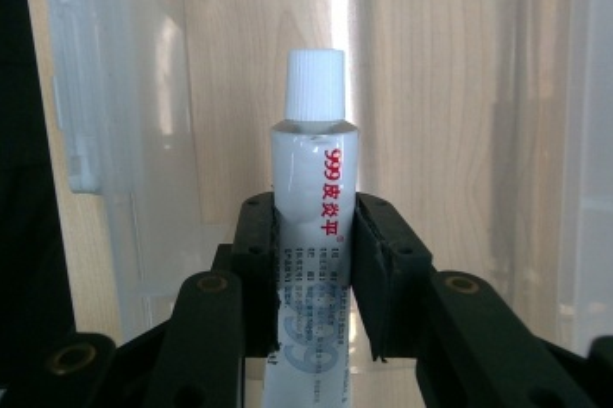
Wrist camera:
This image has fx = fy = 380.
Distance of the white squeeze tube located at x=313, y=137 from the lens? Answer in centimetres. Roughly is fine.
9 cm
